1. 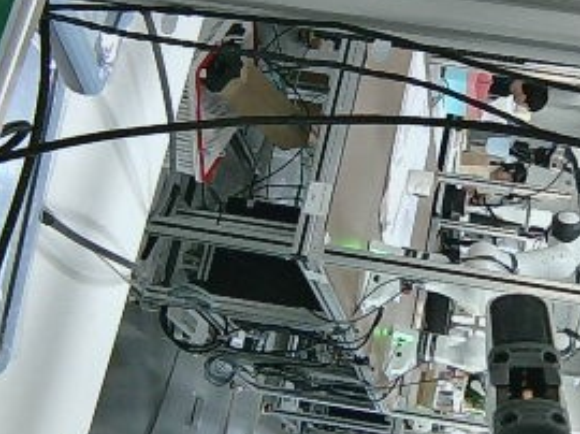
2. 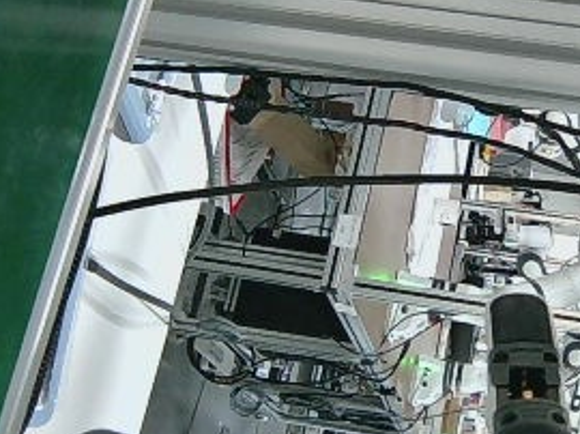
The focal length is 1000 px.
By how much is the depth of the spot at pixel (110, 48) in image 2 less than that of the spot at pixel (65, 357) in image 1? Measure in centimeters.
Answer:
76.5 cm
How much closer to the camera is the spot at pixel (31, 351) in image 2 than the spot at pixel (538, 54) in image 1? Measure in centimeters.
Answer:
17.4 cm
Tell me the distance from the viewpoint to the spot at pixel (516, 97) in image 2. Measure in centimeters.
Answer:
~45.4 cm
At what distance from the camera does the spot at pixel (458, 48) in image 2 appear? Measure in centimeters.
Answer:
~45.7 cm
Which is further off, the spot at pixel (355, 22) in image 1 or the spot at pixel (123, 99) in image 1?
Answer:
the spot at pixel (123, 99) in image 1
